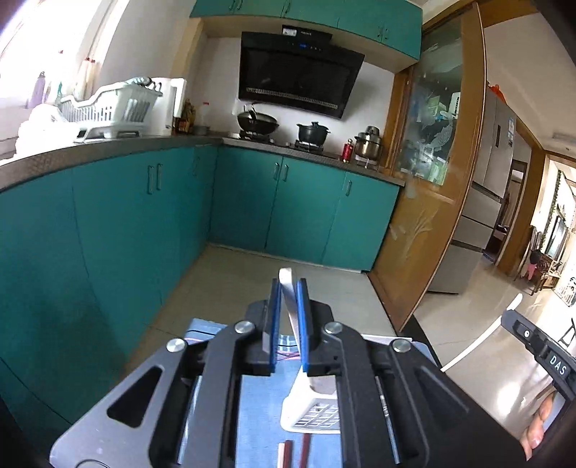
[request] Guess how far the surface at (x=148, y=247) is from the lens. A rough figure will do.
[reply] 73 cm
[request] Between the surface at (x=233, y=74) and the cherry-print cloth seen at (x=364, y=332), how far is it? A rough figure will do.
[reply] not in this picture
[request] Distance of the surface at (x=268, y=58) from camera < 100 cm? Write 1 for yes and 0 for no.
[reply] 0
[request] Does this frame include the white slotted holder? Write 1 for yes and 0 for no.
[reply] 1
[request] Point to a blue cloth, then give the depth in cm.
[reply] (x=259, y=413), 24 cm
